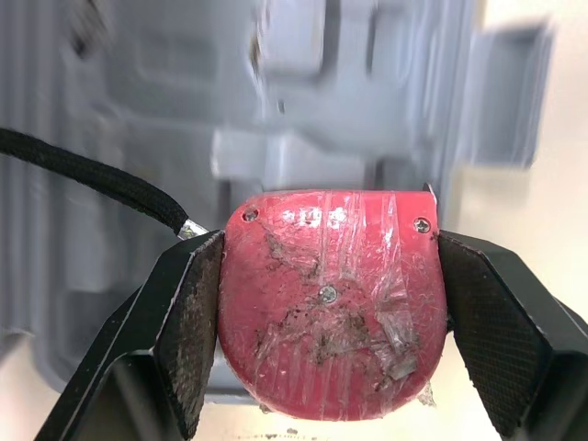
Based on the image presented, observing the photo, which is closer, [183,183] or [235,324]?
[235,324]

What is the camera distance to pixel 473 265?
0.247 feet

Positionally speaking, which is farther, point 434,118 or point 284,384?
point 434,118

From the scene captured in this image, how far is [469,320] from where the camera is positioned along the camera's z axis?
0.255 feet

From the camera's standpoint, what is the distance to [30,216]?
100 mm

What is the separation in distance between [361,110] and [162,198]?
0.064 meters

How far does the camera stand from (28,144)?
0.097m

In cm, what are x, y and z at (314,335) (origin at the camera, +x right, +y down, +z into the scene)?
(0.5, 2.6, 8.2)

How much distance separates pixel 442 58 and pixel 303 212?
2.42 inches

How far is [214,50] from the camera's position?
103mm

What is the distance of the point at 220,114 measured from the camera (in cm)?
10.4

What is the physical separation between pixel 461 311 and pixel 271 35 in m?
0.088

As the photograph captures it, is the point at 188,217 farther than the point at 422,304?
Yes

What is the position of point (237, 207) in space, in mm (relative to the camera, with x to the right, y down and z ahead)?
(-17, -5, 108)

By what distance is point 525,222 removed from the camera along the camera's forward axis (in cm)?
12.5

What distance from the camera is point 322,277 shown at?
8.6 centimetres

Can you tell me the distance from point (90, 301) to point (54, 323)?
12mm

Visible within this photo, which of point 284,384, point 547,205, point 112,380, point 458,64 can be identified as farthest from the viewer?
point 547,205

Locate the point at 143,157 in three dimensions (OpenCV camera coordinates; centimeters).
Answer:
(-4.3, -1.9, 10.4)

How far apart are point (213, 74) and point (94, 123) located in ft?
0.119

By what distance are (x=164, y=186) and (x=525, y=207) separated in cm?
12.0

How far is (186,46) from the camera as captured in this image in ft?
0.335

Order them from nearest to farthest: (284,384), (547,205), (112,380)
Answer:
(112,380) → (284,384) → (547,205)
